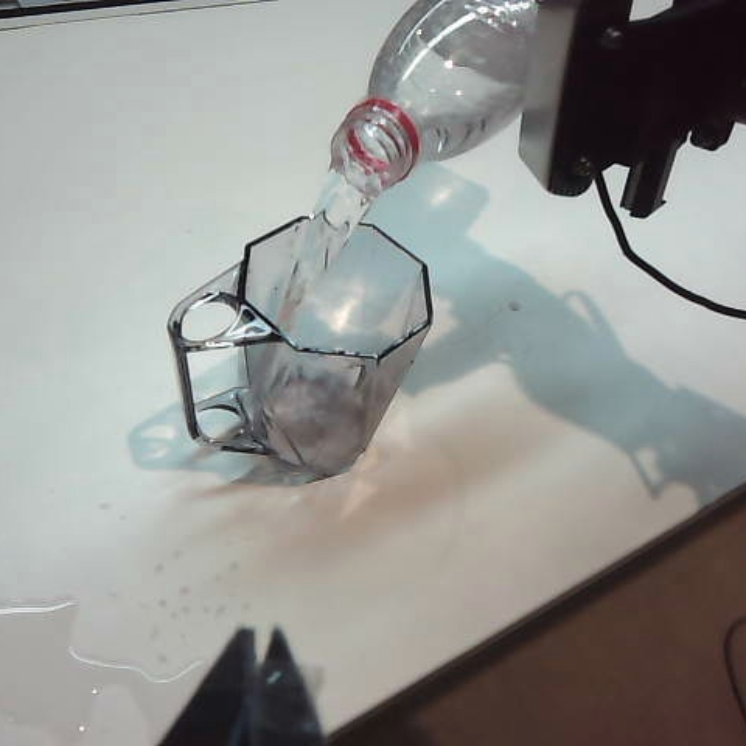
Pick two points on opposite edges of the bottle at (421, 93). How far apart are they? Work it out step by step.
Actual span ≈ 5.4 cm
Edges: (389, 36), (456, 154)
Span in the image = sqrt((456 - 389)^2 + (154 - 36)^2) = 136 px
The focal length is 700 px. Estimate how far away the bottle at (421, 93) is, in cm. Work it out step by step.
Depth = focal length * actual span / span in the image = 700 * 5.4 / 136 = 27.8 cm
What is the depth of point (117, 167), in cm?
46.6
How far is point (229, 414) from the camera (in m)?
0.34
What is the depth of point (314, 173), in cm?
49.5
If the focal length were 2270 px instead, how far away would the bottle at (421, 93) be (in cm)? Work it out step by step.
Depth = focal length * actual span / span in the image = 2270 * 5.4 / 136 = 90.1 cm
